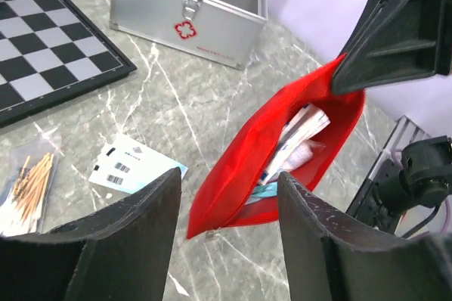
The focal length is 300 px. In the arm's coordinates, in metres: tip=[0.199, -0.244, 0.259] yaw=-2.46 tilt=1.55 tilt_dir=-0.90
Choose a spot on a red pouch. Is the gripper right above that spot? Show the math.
Red pouch: pixel (219, 207)
Where the gripper would land: (191, 230)
Gap right in the image ≈ 0.015 m
Gap up in the image ≈ 0.014 m
Image right, in the arm's axes = (cos(yaw), sin(yaw)) = (cos(-2.46), sin(-2.46)) = (-0.777, -0.630)
Image up, in the arm's axes = (-sin(yaw), cos(yaw)) = (0.630, -0.777)
Move = gap right * image right + gap up * image up = 0.015 * (-0.777, -0.630) + 0.014 * (0.630, -0.777) = (-0.003, -0.020) m
Target = tip + move = (0.199, -0.244) + (-0.003, -0.020) = (0.196, -0.264) m
Distance to move = sqrt((-0.003)^2 + (-0.020)^2) = 0.02022 m
Lined up (within 0.02 m)? 0.02022 >= 0.02, so no
